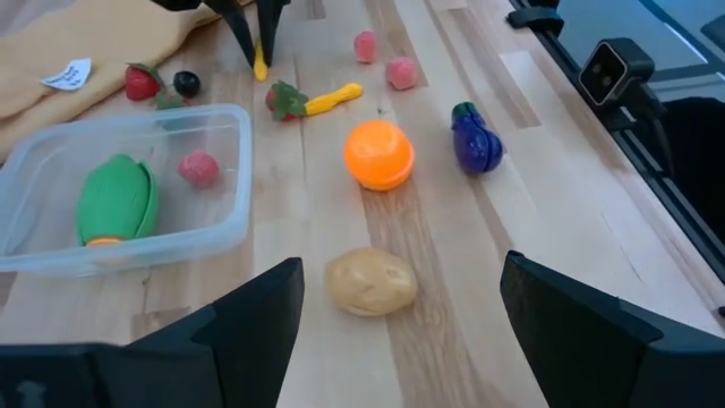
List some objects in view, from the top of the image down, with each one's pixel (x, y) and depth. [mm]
1. beige cloth: [114, 33]; 425 mm
2. pink ball: [364, 43]; 381 mm
3. black camera: [613, 64]; 313 mm
4. pink ball: [401, 73]; 358 mm
5. red toy strawberry: [143, 82]; 359 mm
6. black toy olive: [187, 84]; 362 mm
7. red toy strawberry: [286, 103]; 334 mm
8. purple toy eggplant: [477, 149]; 284 mm
9. orange toy fruit: [378, 154]; 270 mm
10. pink ball: [198, 168]; 292 mm
11. clear plastic container: [41, 180]; 279 mm
12. green toy corn: [118, 202]; 252 mm
13. brown toy potato: [367, 281]; 224 mm

